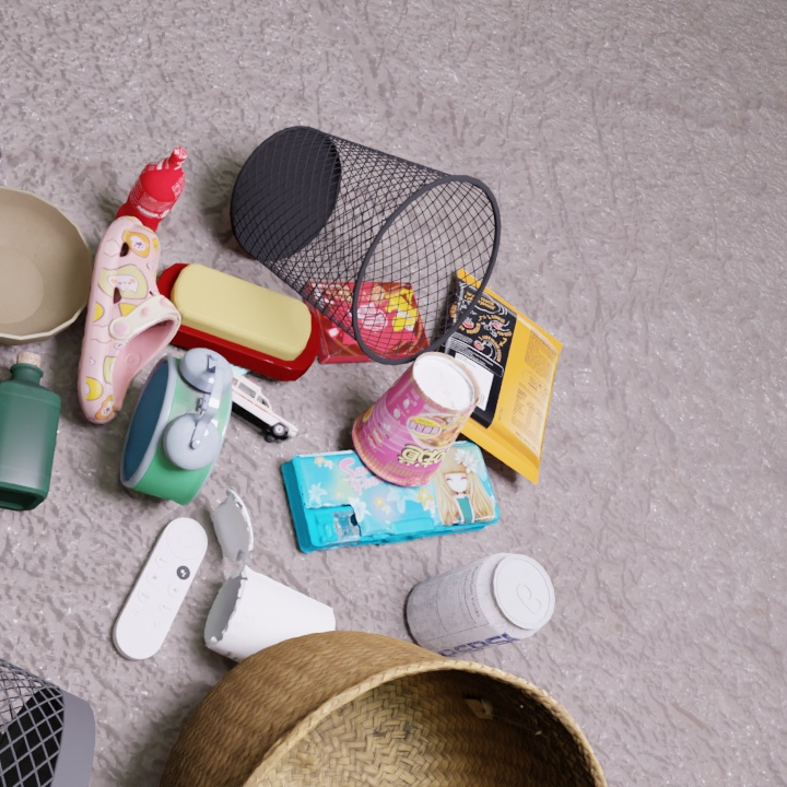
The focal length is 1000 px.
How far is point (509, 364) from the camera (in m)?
1.095
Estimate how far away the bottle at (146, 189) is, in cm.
94.7
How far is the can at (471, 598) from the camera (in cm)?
93.4
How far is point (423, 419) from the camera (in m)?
0.916
